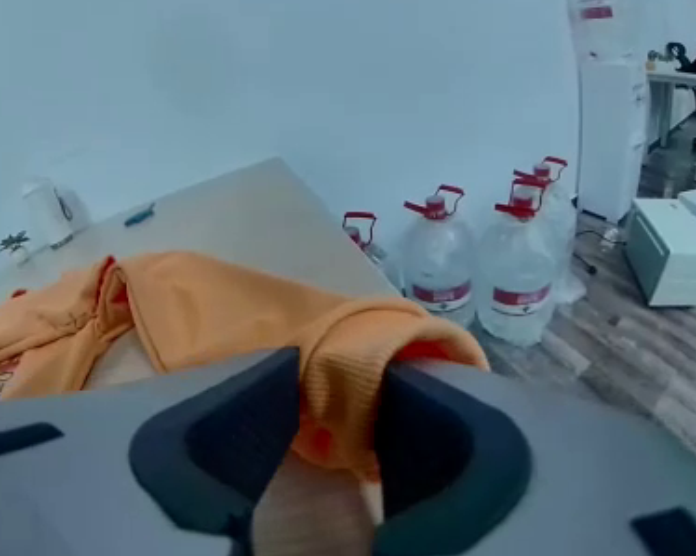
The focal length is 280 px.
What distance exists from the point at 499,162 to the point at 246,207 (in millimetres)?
1092

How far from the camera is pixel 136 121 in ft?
1.824

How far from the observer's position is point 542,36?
815 mm

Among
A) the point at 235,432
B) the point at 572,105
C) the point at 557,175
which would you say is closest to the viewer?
the point at 235,432

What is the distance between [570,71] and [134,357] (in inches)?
72.69

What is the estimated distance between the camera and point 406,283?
92.8 centimetres

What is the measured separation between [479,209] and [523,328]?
1.742 feet

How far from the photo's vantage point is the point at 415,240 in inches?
34.03

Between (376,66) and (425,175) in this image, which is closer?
(376,66)

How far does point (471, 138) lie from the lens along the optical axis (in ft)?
3.115

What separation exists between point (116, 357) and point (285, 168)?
529 millimetres

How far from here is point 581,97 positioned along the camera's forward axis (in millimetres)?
1039

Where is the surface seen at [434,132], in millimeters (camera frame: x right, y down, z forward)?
(315, -501, 884)

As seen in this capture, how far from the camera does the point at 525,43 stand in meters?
0.811

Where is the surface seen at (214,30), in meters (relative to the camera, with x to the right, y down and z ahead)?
(-0.349, -0.625, 0.500)

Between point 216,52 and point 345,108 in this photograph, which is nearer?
point 216,52

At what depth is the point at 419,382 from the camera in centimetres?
9.2
